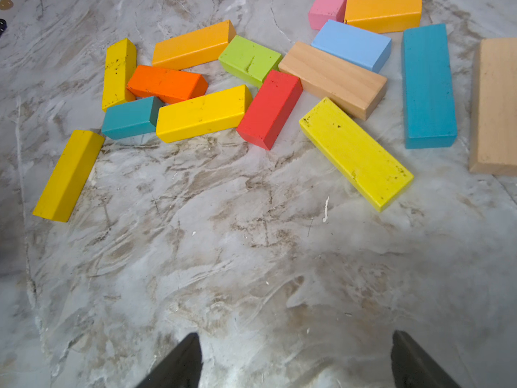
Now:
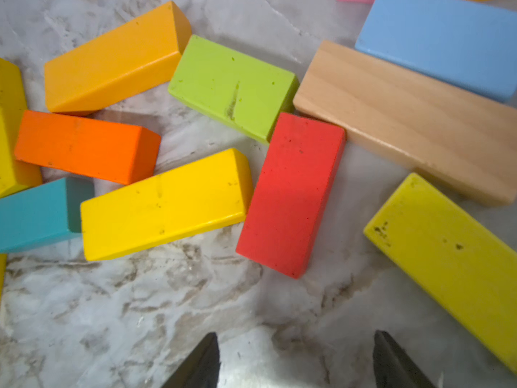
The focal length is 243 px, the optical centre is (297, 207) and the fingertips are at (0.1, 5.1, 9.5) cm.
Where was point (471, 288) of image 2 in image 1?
[341, 144]
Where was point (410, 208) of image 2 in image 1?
[321, 111]
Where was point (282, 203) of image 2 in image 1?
[263, 108]
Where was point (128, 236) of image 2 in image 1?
[181, 122]
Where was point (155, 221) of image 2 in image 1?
[197, 116]
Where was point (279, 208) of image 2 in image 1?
[261, 110]
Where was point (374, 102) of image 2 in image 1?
[314, 67]
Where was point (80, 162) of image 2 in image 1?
[164, 89]
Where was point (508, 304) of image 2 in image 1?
[355, 149]
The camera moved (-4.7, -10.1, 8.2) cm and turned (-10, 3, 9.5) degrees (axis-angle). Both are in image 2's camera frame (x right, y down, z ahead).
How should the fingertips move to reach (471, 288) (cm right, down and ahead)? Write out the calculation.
Same point in image 1: (341, 144)
Lens distortion: small, but non-square pixels can throw off triangulation
Depth by eye ~ 8.3 cm
Right of the camera ~ 5.9 cm
Down from the camera ~ 2.6 cm
Offset = (right, down, depth) - fingertips = (5.9, 2.6, 8.3) - (0.1, 5.1, 9.5) = (5.8, -2.5, -1.2) cm
Would closing now pinch that exact spot? no
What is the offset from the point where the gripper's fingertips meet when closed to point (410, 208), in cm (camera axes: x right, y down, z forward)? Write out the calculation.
Same point in image 1: (321, 111)
Lens distortion: small, but non-square pixels can throw off triangulation
Depth by eye ~ 8.9 cm
Right of the camera = (x - centre x) * depth / focal length = (410 - 297) * 8.9 / 243 = 4.1 cm
Down from the camera = (y - centre y) * depth / focal length = (208 - 207) * 8.9 / 243 = 0.0 cm
Offset = (right, down, depth) - fingertips = (4.1, 0.0, 8.9) - (0.1, 5.1, 9.5) = (4.0, -5.1, -0.6) cm
Would closing now pinch that exact spot? no
